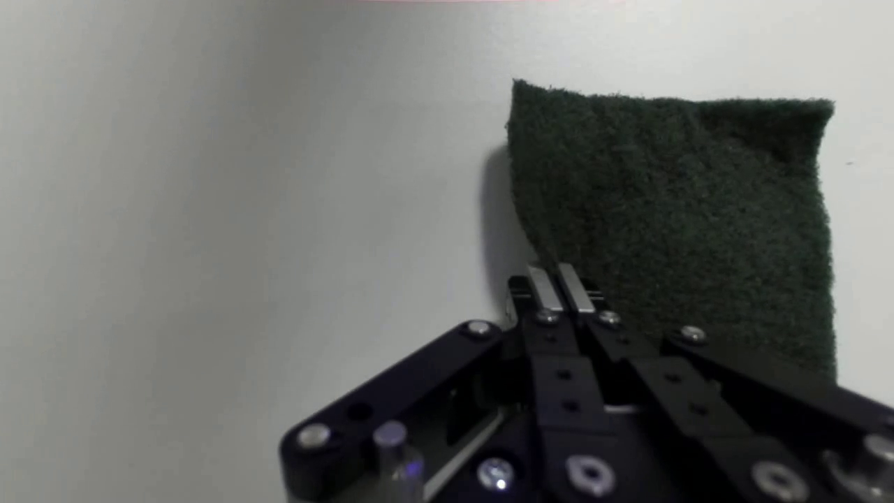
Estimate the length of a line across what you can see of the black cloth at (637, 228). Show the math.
True span ≈ 11.4 cm
Edge pixels: (520, 221), (831, 241)
Span in pixels = √((831 - 520)² + (241 - 221)²) = 312 px
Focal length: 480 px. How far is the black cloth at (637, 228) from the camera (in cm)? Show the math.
Distance from the camera = focal length × true span / span in pixels = 480 × 11.4 / 312 = 17.5 cm
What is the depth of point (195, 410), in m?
0.17
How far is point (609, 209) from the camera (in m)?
0.18
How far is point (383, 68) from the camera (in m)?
0.18
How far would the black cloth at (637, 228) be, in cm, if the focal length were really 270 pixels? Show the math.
Distance from the camera = focal length × true span / span in pixels = 270 × 11.4 / 312 = 9.9 cm
